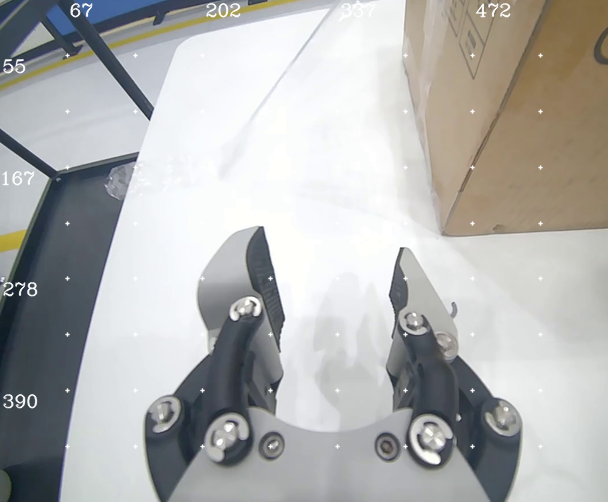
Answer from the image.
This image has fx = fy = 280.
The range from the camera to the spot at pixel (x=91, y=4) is 1.830 m.
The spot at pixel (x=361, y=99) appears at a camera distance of 0.280 m.
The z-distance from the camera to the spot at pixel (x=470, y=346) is 0.161 m.
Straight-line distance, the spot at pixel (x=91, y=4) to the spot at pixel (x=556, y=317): 2.902 m.
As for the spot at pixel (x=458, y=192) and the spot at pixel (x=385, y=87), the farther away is the spot at pixel (x=385, y=87).
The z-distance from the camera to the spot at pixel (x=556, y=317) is 0.155 m.
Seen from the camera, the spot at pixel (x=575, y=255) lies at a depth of 0.167 m.
